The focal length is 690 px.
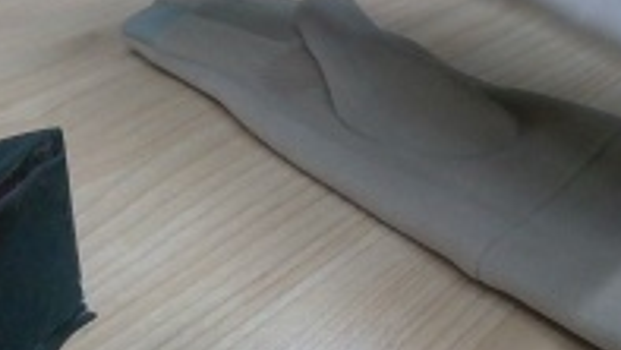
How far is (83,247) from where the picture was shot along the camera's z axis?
192 mm

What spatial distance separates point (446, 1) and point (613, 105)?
0.11 m

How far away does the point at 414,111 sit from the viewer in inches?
9.66

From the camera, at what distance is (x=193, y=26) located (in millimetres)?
290

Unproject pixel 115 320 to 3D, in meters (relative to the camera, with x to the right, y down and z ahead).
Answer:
(-0.047, 0.035, 0.172)

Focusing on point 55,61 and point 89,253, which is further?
point 55,61

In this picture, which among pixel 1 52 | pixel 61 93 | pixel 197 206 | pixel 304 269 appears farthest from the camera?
pixel 1 52

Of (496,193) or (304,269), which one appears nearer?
(304,269)

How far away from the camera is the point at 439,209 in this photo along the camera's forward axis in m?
0.20

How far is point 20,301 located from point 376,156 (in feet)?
0.51

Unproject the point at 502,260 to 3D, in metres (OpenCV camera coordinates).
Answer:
(0.052, 0.023, 0.183)

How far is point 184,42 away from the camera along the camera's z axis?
0.28 m

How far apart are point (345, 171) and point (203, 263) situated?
0.06 m

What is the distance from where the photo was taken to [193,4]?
0.31 meters

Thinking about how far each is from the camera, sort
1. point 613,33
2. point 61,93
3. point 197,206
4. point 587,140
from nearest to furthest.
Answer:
point 613,33 → point 197,206 → point 587,140 → point 61,93

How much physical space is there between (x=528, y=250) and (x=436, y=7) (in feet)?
0.54

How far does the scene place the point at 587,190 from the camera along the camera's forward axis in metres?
0.21

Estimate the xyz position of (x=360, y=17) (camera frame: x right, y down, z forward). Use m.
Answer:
(0.023, -0.070, 0.300)

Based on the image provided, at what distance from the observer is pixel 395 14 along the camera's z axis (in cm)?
31.1

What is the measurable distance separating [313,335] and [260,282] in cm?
2.3

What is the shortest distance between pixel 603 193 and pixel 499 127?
45 millimetres

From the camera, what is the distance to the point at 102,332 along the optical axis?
168 millimetres

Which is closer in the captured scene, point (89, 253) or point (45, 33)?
point (89, 253)
